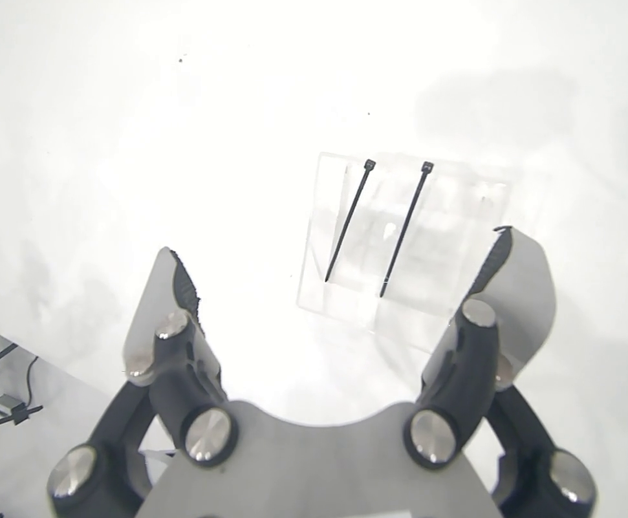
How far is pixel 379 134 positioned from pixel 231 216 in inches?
5.09

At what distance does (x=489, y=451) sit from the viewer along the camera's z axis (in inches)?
7.63

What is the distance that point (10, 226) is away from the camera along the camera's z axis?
372 millimetres

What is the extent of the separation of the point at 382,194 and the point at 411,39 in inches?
3.43

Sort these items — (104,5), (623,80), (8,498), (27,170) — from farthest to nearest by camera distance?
(8,498) → (27,170) → (104,5) → (623,80)

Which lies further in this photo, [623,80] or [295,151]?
[295,151]

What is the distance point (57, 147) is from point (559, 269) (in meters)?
0.436

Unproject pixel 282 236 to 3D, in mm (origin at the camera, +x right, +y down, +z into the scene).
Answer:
(-21, -18, 217)

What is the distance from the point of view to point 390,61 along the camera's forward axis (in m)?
0.155

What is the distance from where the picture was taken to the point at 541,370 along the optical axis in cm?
16.7

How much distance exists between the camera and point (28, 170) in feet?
1.078

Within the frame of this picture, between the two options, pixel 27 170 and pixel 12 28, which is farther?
pixel 27 170

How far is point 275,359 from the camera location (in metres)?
0.251

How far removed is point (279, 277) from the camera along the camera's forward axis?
0.228 m

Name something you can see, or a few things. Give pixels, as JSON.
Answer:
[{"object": "clear stand", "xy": [482, 200]}]

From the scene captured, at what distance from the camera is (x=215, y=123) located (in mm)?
216

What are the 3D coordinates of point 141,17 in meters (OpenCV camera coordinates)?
(-0.133, -0.188, 0.217)

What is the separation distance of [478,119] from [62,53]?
358 mm
